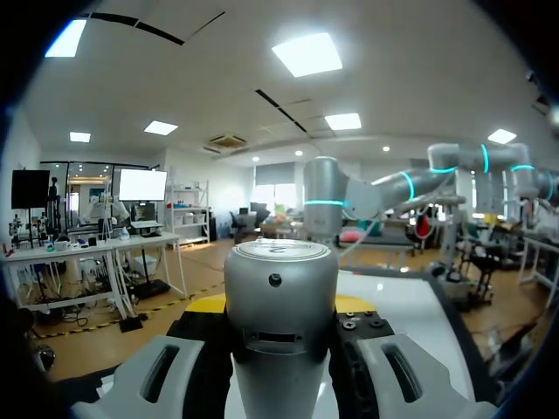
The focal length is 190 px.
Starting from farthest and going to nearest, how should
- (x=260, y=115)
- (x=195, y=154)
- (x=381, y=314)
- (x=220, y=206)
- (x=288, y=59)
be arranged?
(x=220, y=206) > (x=195, y=154) > (x=260, y=115) > (x=288, y=59) > (x=381, y=314)

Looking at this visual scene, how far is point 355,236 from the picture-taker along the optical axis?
156.5cm

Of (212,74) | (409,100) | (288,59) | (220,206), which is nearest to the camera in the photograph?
(288,59)

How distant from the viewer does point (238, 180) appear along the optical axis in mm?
6132

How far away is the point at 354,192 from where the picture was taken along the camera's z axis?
0.448 metres

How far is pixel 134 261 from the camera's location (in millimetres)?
2108

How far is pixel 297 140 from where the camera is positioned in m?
4.082

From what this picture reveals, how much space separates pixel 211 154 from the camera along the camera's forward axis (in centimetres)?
512.9

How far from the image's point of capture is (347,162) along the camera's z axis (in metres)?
4.966

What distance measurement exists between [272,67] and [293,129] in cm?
194.3

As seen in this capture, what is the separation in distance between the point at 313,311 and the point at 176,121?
373.4cm

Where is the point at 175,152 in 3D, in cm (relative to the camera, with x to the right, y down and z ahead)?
(-291.7, -170.7, 415.6)

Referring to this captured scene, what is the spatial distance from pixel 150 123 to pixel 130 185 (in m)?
1.818

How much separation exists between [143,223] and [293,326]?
2257 millimetres

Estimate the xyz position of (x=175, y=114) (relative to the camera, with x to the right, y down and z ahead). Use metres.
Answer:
(-1.843, -1.731, 2.430)

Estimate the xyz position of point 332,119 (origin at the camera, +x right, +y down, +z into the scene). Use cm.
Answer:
(86.6, -171.9, 289.5)

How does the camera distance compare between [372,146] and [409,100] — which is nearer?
[409,100]

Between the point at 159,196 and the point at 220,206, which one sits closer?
the point at 159,196

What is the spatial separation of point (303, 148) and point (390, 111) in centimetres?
245.3

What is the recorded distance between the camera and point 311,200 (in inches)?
17.20

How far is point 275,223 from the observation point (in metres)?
2.412

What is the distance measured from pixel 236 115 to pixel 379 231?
2.861 meters

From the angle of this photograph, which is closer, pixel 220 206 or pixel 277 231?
pixel 277 231
